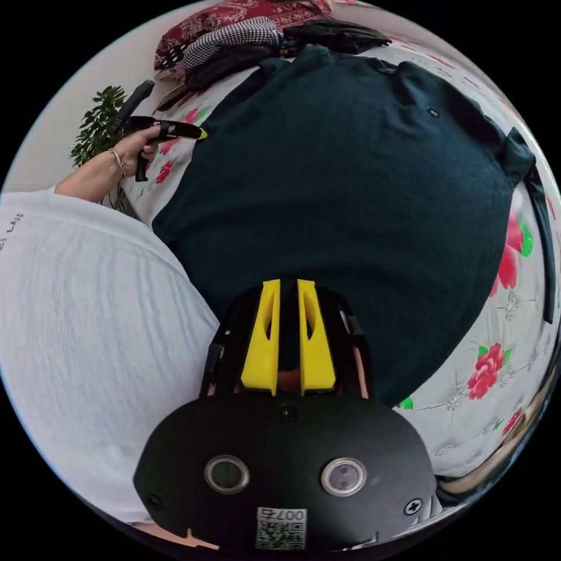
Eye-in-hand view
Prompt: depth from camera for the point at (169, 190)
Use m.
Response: The camera is separated from the point at (169, 190) by 0.221 meters.

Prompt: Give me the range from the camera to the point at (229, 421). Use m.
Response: In camera coordinates, the point at (229, 421) has a depth of 0.042 meters.

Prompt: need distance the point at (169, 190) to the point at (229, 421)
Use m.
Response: Between the point at (169, 190) and the point at (229, 421), the distance is 0.332 meters.

